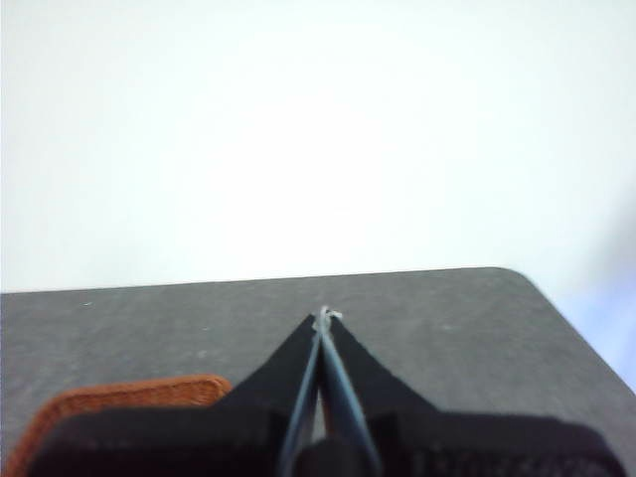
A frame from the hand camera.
| the basket at (118, 395) camera depth | 46.9 cm |
| the basket at (118, 395) ↔ the surface at (566, 25) distance | 74.9 cm |
| the surface at (576, 319) depth | 89.0 cm |
| the surface at (566, 25) camera distance | 64.1 cm |
| the surface at (577, 123) depth estimate | 70.7 cm |
| lens-to-surface at (421, 409) distance | 7.8 cm |
